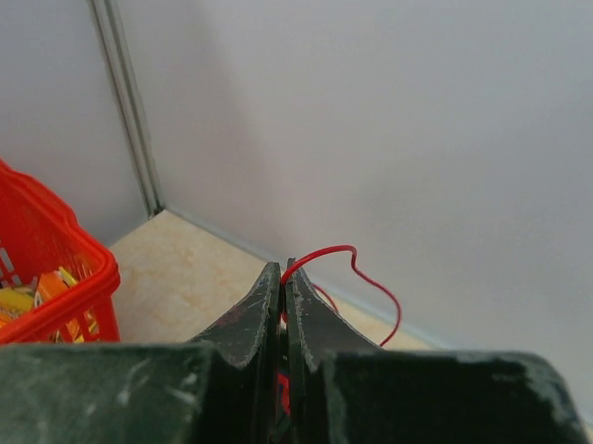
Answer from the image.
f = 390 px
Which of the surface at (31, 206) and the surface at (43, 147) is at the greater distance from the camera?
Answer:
surface at (43, 147)
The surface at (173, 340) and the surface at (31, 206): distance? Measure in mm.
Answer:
257
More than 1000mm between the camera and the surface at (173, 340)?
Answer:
Nope.
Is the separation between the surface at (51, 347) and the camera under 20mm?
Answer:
Nope.
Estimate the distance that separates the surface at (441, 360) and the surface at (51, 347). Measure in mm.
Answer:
34
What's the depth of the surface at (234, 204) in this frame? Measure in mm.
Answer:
678
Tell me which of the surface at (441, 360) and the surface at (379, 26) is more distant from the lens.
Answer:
surface at (379, 26)
